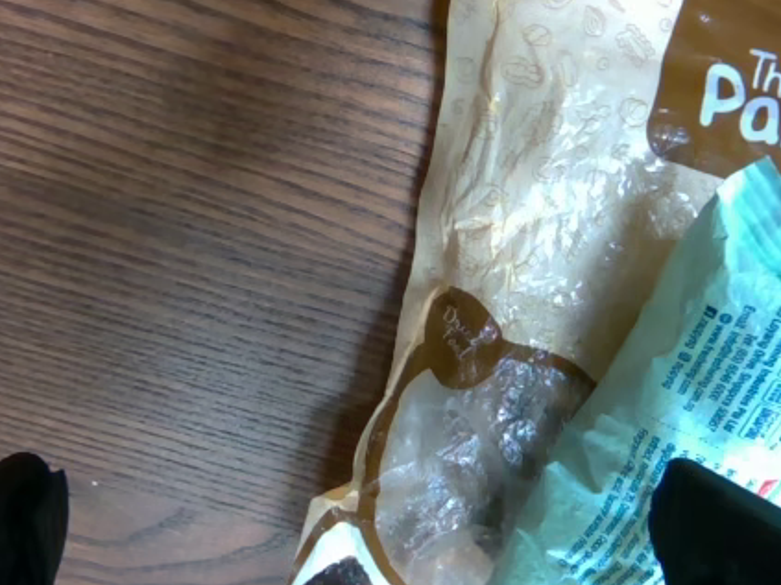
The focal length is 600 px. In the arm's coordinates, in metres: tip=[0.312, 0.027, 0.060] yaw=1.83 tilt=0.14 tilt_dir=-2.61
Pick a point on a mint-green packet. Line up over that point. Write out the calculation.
Mint-green packet: pixel (772, 344)
Spot straight below the gripper: (348, 323)
Offset right in the image ≈ 0.067 m
Offset up in the image ≈ 0.025 m (measured in the arm's xy plane; from this camera angle, the point appears below the landing spot)
Image right, in the arm's axes = (cos(yaw), sin(yaw)) = (cos(1.83), sin(1.83)) = (-0.256, 0.967)
Image up, in the arm's axes = (-sin(yaw), cos(yaw)) = (-0.967, -0.256)
Move = offset right × image right + offset up × image up = 0.067 × (-0.256, 0.967) + 0.025 × (-0.967, -0.256) = (-0.041, 0.058) m
Target = tip + move = (0.312, 0.027) + (-0.041, 0.058) = (0.271, 0.085) m
Length of the move = √((-0.041)² + 0.058²) = 0.071 m
Lined up to begin with (within 0.02 m)? 0.071 ≥ 0.02, so no
